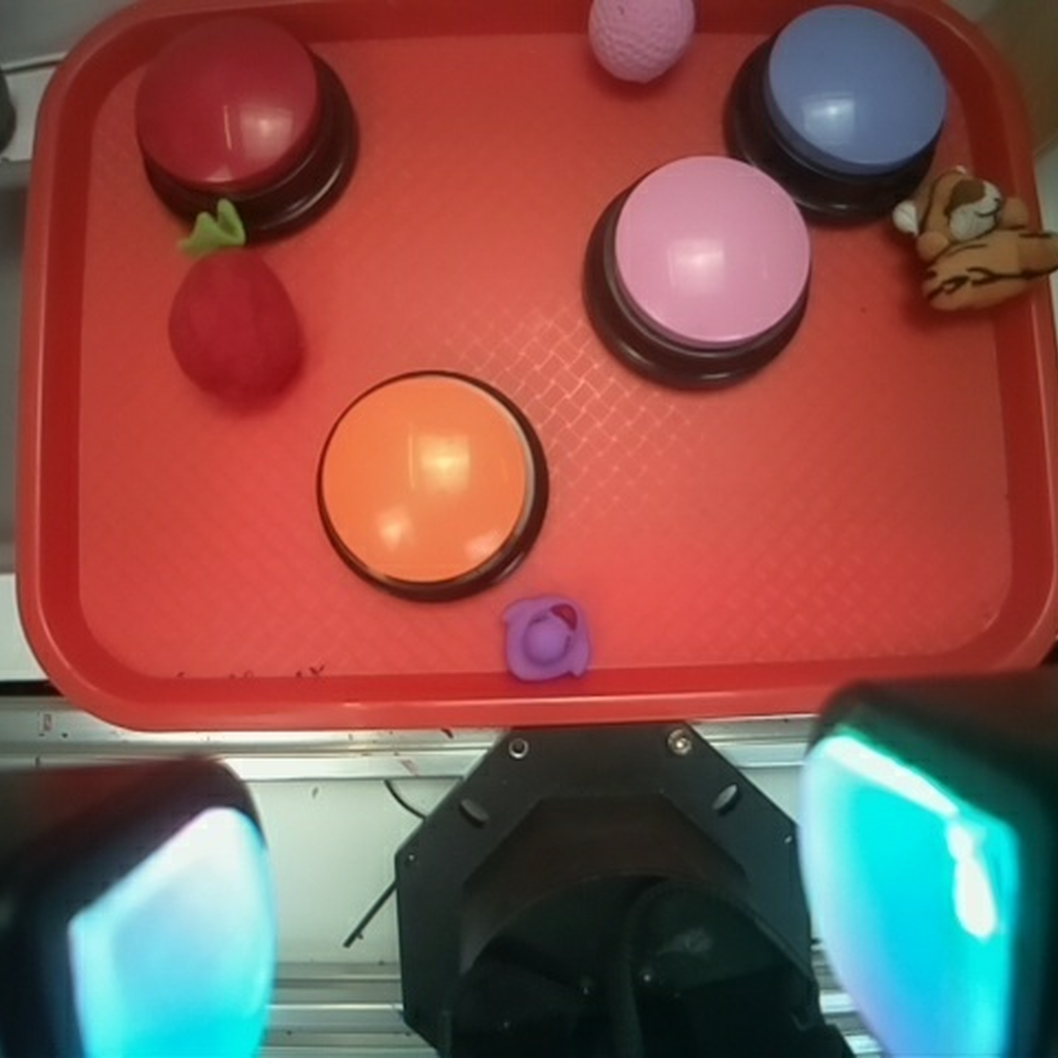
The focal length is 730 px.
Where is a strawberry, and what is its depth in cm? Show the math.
Position in the image: (230, 329)
Edge pixels: (201, 259), (266, 401)
Apparent span = √((266 - 201)² + (401 - 259)²) = 156 px
Physical span ≈ 5.4 cm
Depth = focal length × physical span / apparent span = 730 × 5.4 / 156 = 25.3 cm
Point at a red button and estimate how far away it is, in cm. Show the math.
Position in the image: (230, 113)
Edge pixels: (144, 163), (345, 96)
Apparent span = √((345 - 144)² + (163 - 96)²) = 212 px
Physical span ≈ 8.1 cm
Depth = focal length × physical span / apparent span = 730 × 8.1 / 212 = 27.9 cm
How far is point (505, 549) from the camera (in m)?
0.258
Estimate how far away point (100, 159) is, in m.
0.288
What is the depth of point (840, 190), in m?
0.276
